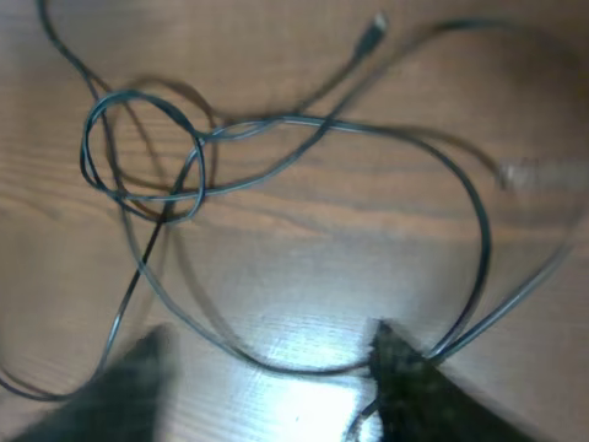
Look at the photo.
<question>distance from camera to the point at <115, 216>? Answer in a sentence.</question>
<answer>From the lens, the point at <115, 216> is about 34.9 cm away.</answer>
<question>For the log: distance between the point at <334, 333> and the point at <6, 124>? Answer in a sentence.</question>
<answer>Measured in 3D, the distance from the point at <334, 333> to the point at <6, 124> is 40.1 cm.</answer>
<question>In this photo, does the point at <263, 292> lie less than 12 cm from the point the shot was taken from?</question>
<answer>no</answer>
